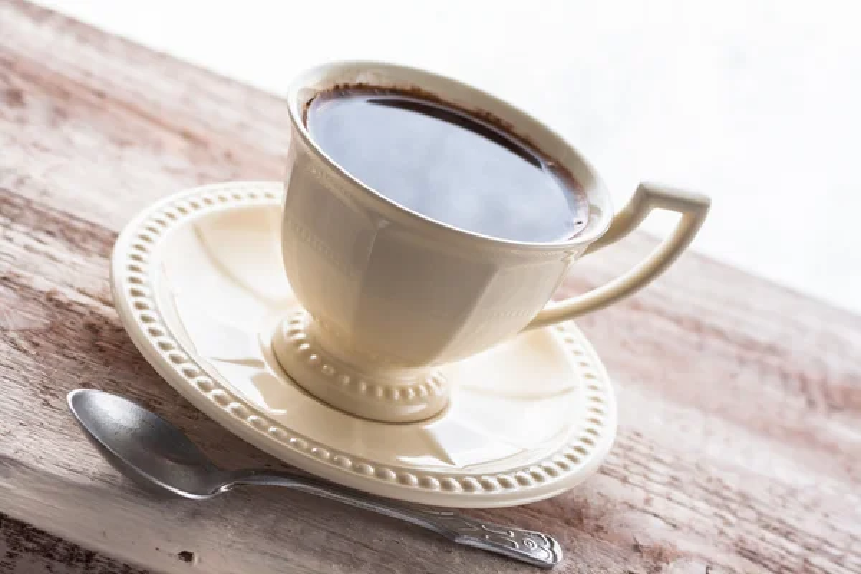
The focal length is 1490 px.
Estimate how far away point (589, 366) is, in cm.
46.5
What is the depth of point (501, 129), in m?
0.455
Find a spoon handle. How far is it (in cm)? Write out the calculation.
Position in the image: (424, 517)
Opposite edges: (240, 471), (561, 554)
Size in pixels = √((561 - 240)² + (554 - 471)²) = 332 px
True size ≈ 8.7 cm
Depth = focal length × true size / size in pixels = 1490 × 8.7 / 332 = 39.0 cm
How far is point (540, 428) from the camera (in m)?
0.430
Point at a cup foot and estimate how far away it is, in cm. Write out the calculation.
Position in the image: (355, 379)
Opposite edges: (273, 345), (439, 411)
Size in pixels = √((439 - 273)² + (411 - 345)²) = 179 px
True size ≈ 5.0 cm
Depth = focal length × true size / size in pixels = 1490 × 5.0 / 179 = 41.6 cm
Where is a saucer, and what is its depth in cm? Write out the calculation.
Position in the image: (241, 385)
Opposite edges: (112, 264), (594, 471)
Size in pixels = √((594 - 112)² + (471 - 264)²) = 525 px
True size ≈ 14.8 cm
Depth = focal length × true size / size in pixels = 1490 × 14.8 / 525 = 42.0 cm
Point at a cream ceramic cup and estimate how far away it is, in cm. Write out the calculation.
Position in the image: (428, 264)
Opposite edges: (294, 290), (708, 204)
Size in pixels = √((708 - 294)² + (290 - 204)²) = 423 px
True size ≈ 11.3 cm
Depth = focal length × true size / size in pixels = 1490 × 11.3 / 423 = 39.8 cm
